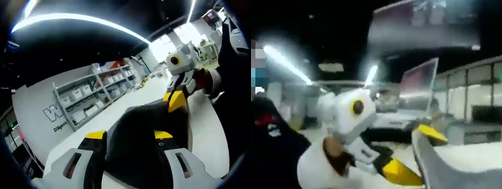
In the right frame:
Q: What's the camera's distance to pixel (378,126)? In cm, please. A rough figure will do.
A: Approximately 26 cm
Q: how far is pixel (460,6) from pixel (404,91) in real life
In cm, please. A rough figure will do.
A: Approximately 53 cm
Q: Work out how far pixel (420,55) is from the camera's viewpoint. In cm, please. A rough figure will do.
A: Approximately 71 cm
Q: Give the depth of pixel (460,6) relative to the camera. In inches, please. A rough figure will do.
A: Approximately 22 in
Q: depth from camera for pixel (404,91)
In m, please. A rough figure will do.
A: Approximately 0.83 m
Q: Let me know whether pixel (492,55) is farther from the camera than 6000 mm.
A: No
